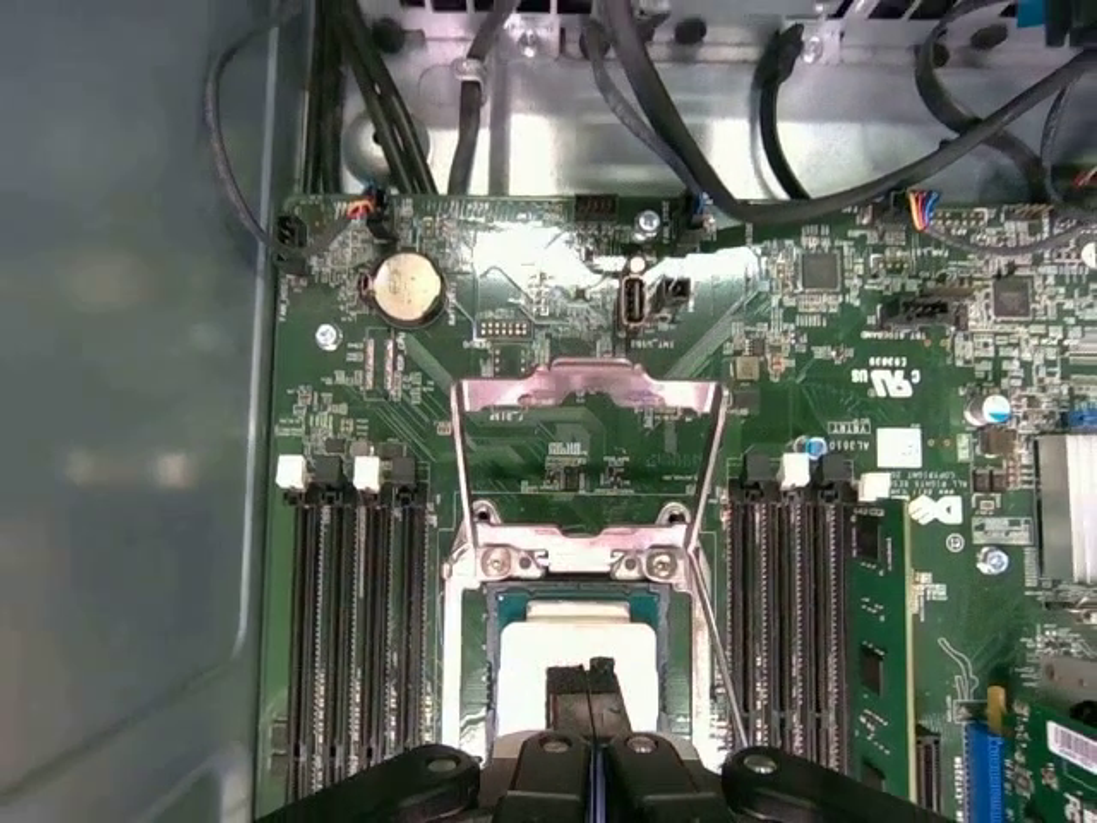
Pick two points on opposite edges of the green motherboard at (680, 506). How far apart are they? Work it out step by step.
True size ≈ 22.5 cm
Endpoints: (270, 503), (1040, 510)
Size in pixels = √((1040 - 270)² + (510 - 503)²) = 770 px
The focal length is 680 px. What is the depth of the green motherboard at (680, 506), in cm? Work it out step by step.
Depth = focal length × true size / size in pixels = 680 × 22.5 / 770 = 19.9 cm
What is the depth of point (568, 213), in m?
0.205
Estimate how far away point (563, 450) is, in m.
0.199
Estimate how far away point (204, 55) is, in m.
0.164
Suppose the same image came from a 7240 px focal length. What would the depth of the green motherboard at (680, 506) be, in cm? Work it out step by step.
Depth = focal length × true size / size in pixels = 7240 × 22.5 / 770 = 211.6 cm
